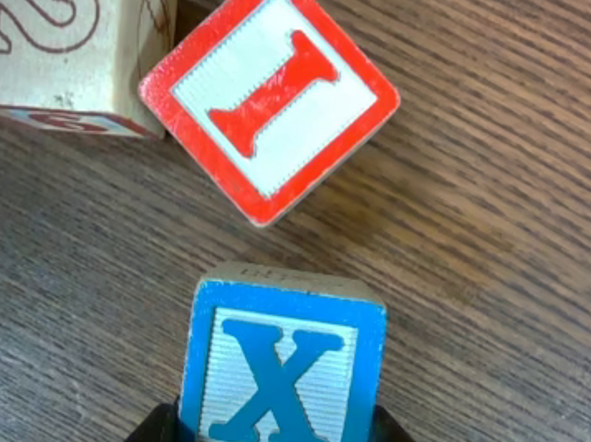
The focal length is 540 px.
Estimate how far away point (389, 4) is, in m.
0.11
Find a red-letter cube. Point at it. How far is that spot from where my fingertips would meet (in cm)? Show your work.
Where the fingertips would meet: at (270, 430), depth ≈ 9.5 cm
Red-letter cube: at (267, 91), depth ≈ 8.1 cm
Ahead = object depth − fingertip depth = 8.1 − 9.5 = -1.4 cm
Right of the fingertips ≈ 0.0 cm
Down from the fingertips ≈ -5.6 cm
Straight-line distance = √(ahead² + right² + down²) = √((-1.4)² + 0.0² + (-5.6)²) = 5.8 cm
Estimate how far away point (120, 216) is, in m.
0.12
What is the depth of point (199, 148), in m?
0.08
